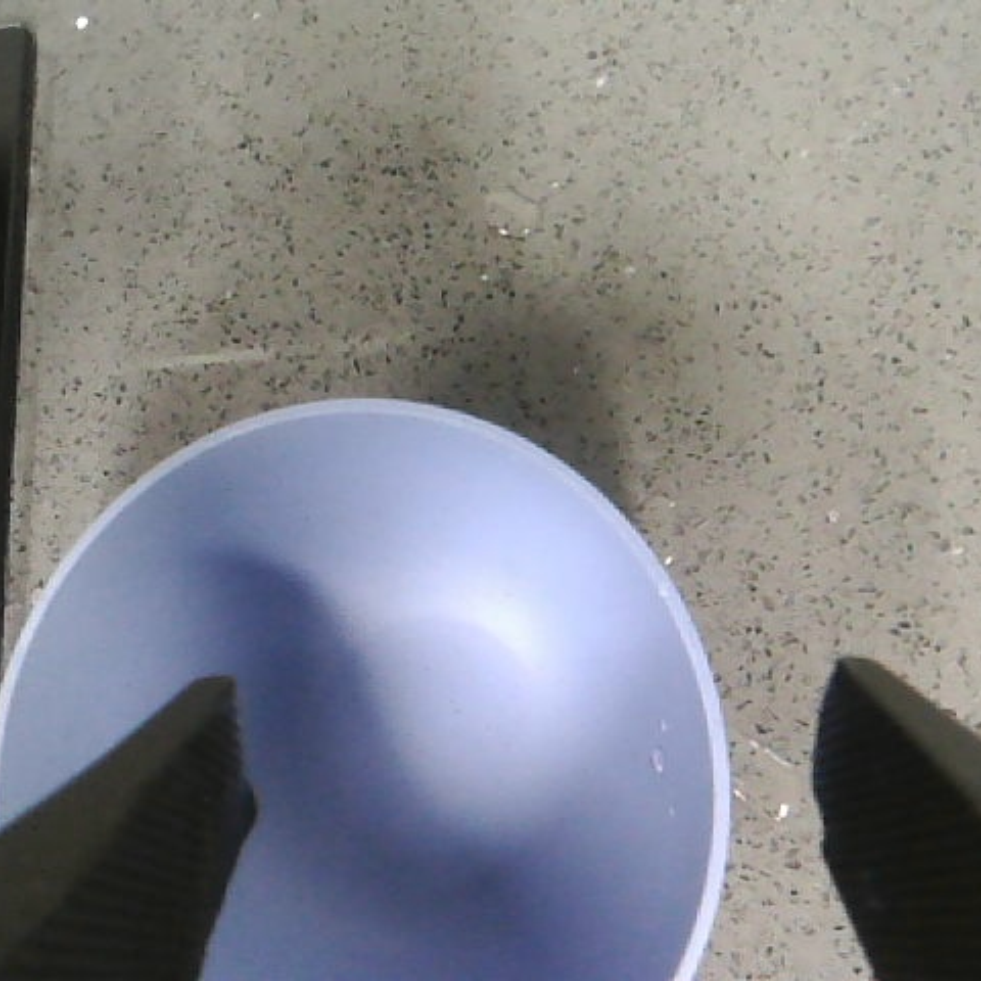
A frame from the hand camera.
1. What distance lies between the bowl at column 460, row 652 and the tips of the gripper, in centimeters? Round it.
14
